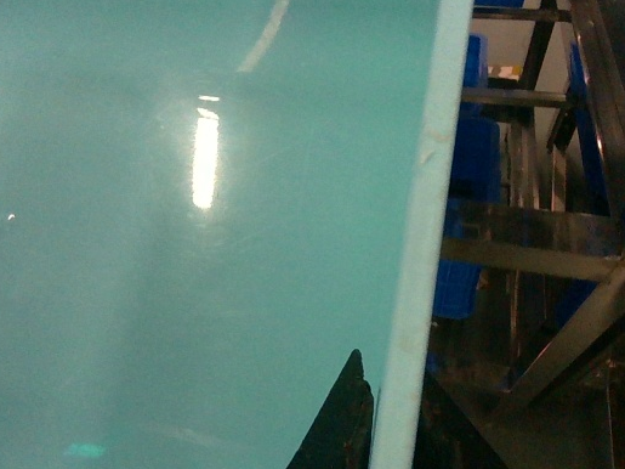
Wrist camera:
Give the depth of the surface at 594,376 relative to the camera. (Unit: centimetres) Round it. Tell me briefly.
62 cm from the camera.

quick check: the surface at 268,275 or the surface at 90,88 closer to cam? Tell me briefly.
the surface at 268,275

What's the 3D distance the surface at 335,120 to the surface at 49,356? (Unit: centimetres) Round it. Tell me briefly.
Somewhere around 12 cm.

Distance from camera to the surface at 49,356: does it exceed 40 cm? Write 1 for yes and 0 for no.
0

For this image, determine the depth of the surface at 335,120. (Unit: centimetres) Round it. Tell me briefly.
16 cm from the camera.

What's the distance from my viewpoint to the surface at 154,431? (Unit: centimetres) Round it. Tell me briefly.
It's roughly 16 cm from the lens.

